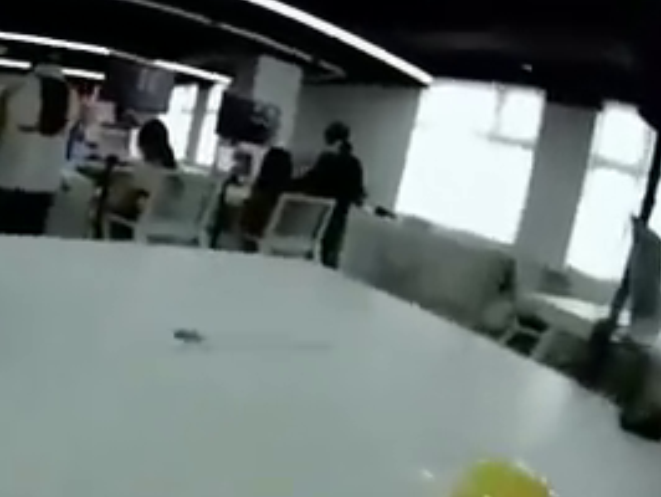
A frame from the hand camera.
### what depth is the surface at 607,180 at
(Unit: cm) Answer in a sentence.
In camera coordinates, the surface at 607,180 has a depth of 452.3 cm.

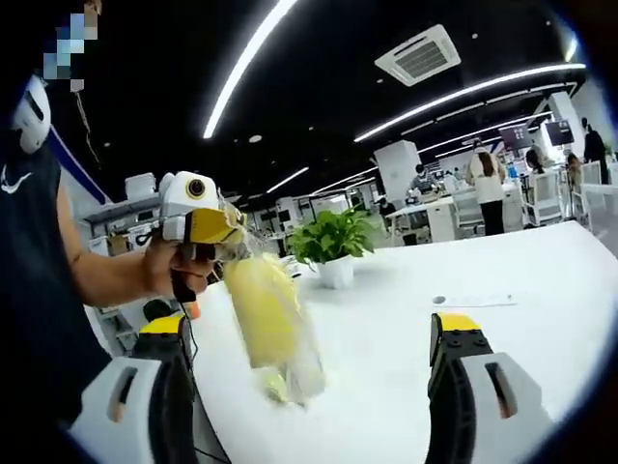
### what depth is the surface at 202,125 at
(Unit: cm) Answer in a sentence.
In camera coordinates, the surface at 202,125 has a depth of 244.8 cm.

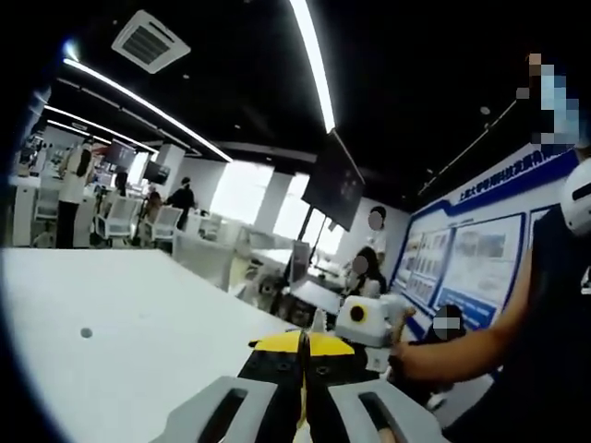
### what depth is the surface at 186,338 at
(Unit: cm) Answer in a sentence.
In camera coordinates, the surface at 186,338 has a depth of 43.3 cm.

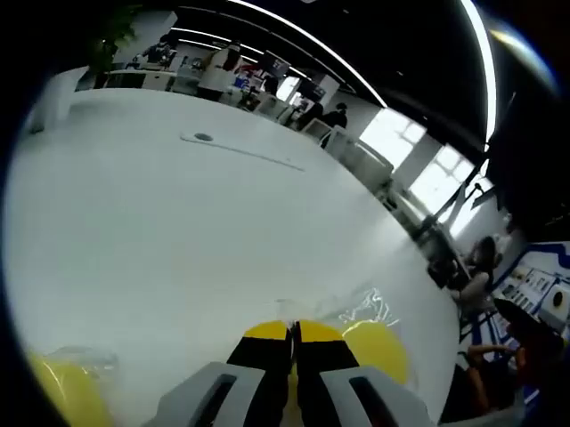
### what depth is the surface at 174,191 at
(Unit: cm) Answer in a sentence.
In camera coordinates, the surface at 174,191 has a depth of 16.8 cm.

